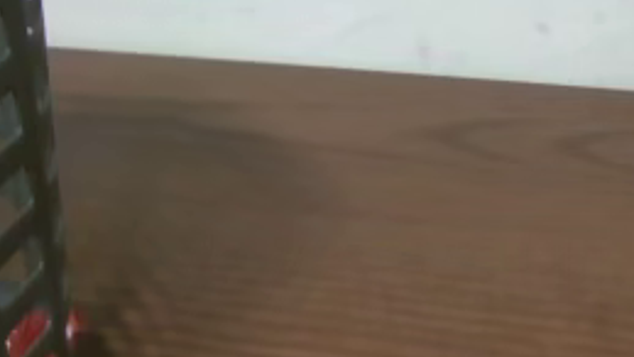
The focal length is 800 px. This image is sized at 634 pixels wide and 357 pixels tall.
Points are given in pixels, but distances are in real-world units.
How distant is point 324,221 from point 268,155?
0.08 metres

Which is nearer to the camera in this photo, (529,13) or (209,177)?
(209,177)

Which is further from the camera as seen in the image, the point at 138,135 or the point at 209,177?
the point at 138,135

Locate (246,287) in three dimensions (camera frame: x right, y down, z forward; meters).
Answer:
(-0.032, 0.052, 0.389)

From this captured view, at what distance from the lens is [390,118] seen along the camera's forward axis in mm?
533

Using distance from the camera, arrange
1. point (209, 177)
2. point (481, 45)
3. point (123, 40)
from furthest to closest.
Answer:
point (123, 40) > point (481, 45) > point (209, 177)

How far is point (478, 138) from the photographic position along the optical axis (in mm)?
505

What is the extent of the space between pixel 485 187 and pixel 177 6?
0.908 feet

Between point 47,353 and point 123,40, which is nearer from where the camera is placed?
point 47,353

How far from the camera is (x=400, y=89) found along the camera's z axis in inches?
22.61

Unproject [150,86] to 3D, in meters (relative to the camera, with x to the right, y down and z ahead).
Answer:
(-0.110, -0.062, 0.587)

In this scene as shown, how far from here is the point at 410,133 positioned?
51.5 cm

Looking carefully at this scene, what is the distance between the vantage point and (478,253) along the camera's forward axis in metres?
0.40

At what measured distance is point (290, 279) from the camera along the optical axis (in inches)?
15.39

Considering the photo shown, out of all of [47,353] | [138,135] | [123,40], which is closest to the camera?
[47,353]

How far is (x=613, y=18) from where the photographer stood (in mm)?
541

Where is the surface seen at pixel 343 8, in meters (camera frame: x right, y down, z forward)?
(0.021, -0.121, 0.582)

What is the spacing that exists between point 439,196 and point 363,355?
134 millimetres

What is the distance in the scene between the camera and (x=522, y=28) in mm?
560

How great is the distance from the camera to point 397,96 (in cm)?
56.3

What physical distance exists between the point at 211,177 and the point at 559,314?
21.9 cm

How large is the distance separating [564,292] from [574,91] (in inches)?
9.38
